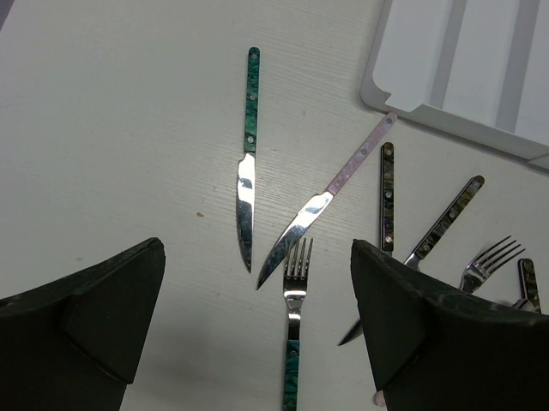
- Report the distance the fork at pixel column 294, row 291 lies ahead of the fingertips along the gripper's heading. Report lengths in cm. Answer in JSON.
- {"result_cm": 6.5}
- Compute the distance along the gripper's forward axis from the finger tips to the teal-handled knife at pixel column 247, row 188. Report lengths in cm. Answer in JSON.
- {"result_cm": 14.9}
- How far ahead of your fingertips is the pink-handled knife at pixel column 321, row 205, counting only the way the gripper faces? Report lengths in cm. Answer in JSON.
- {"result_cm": 14.0}
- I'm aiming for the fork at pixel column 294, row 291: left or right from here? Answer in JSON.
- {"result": "right"}
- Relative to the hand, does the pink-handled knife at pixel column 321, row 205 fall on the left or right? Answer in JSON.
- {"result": "right"}
